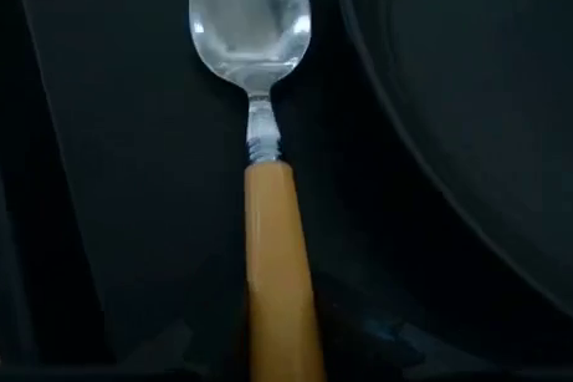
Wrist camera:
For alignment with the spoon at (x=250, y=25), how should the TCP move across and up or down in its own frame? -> Left by 0.9 cm, up by 7.2 cm.
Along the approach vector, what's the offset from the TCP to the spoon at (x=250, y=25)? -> Approx. 5.9 cm.
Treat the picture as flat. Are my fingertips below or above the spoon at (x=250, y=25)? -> Below.
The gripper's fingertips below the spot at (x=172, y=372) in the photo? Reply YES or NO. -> NO.
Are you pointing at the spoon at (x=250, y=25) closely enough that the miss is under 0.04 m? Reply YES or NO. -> NO
